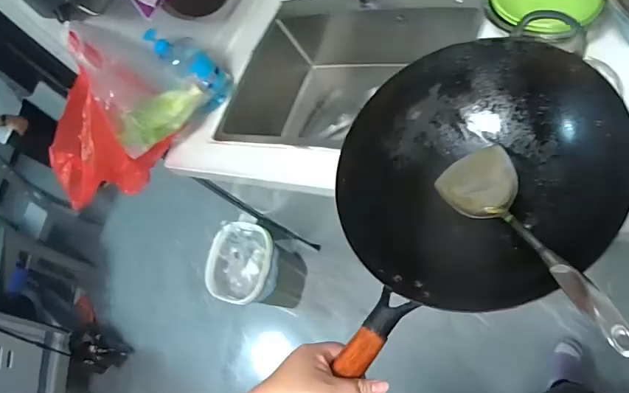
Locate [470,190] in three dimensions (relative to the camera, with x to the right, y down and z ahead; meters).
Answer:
(0.194, -0.008, 0.544)

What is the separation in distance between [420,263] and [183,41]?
2.773ft

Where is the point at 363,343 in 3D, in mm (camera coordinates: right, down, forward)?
(43, 139, 417)

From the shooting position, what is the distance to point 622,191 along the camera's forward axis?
37.1 centimetres

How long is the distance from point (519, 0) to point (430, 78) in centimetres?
32.5

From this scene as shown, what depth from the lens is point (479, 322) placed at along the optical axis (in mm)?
1321

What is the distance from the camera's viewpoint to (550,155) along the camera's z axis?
1.642 ft

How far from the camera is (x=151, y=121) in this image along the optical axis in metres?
1.012

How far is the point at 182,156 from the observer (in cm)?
114.9

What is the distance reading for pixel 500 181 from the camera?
533mm

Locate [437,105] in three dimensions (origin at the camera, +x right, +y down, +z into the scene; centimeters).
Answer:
(15.9, -12.2, 58.0)

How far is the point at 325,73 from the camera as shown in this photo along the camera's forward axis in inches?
55.00

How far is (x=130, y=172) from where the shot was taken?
1.071 meters

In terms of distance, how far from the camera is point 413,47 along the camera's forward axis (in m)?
1.107
